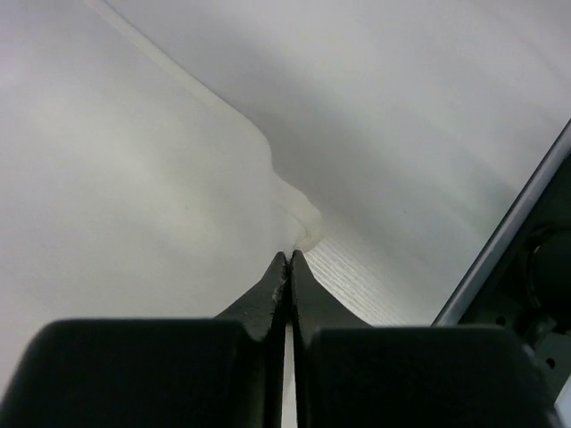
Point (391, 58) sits 23.9 cm from the camera.
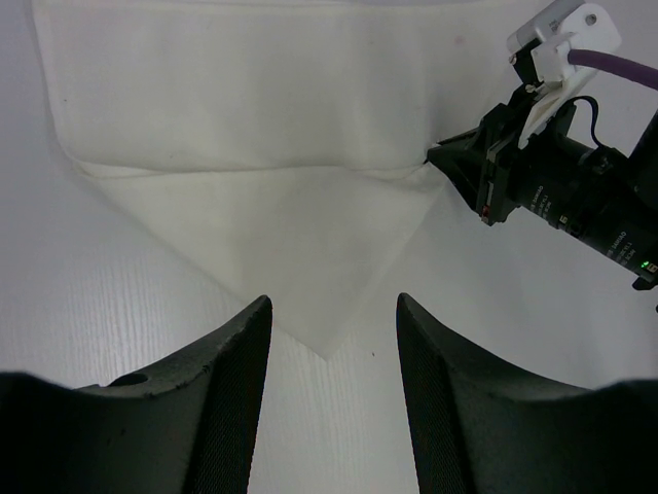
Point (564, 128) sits 28.6 cm from the camera.
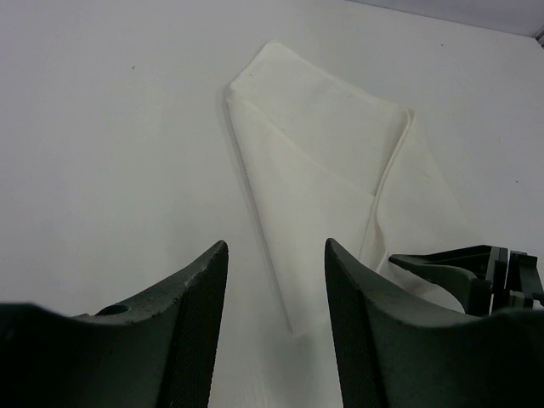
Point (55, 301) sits 22.6 cm from the camera.
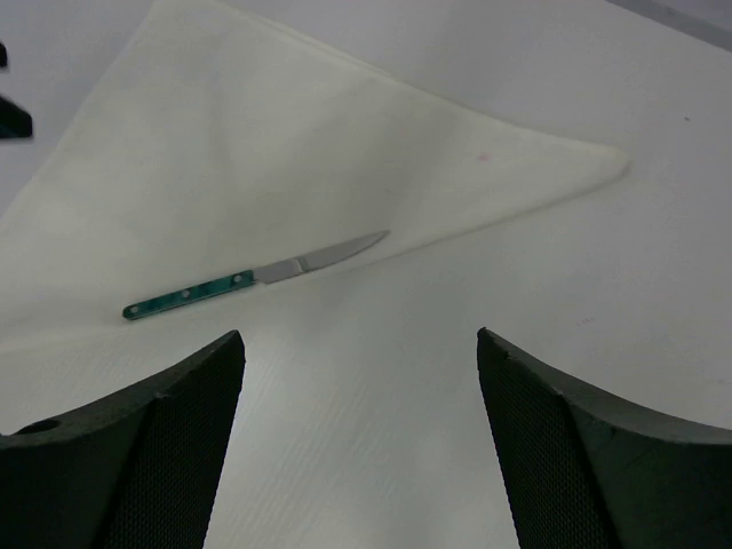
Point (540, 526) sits 9.8 cm from the camera.
